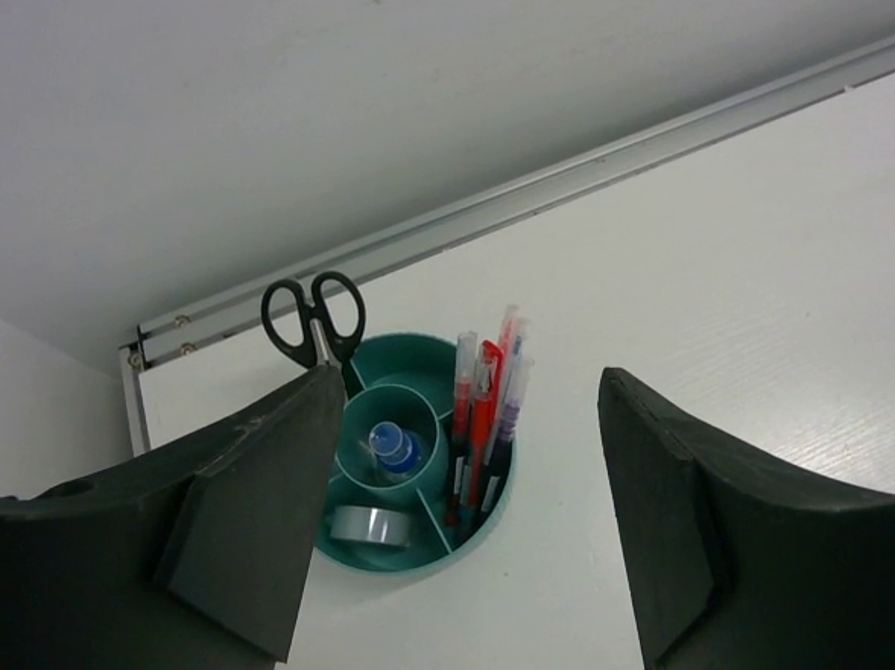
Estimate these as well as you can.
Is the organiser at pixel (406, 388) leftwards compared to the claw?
yes
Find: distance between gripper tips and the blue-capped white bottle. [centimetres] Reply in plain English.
The blue-capped white bottle sits 16.4cm from the gripper's fingertips.
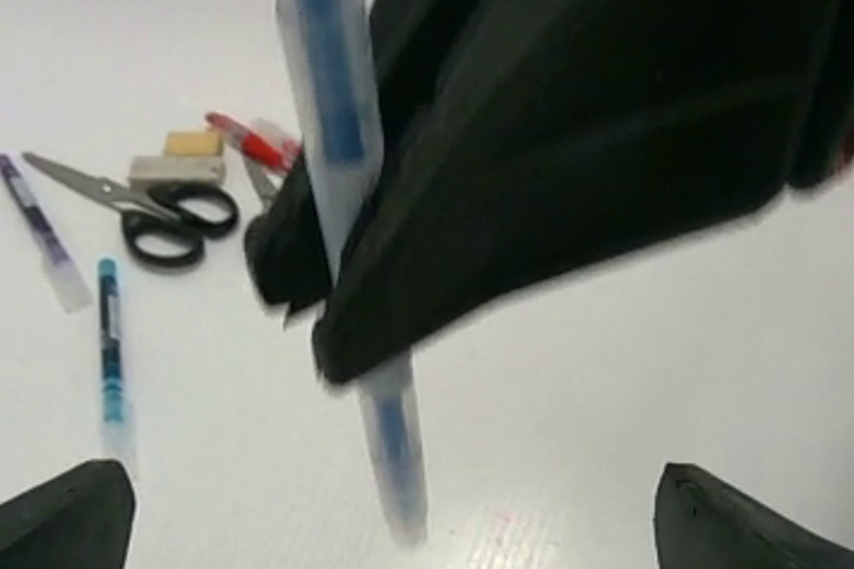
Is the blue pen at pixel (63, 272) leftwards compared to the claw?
yes
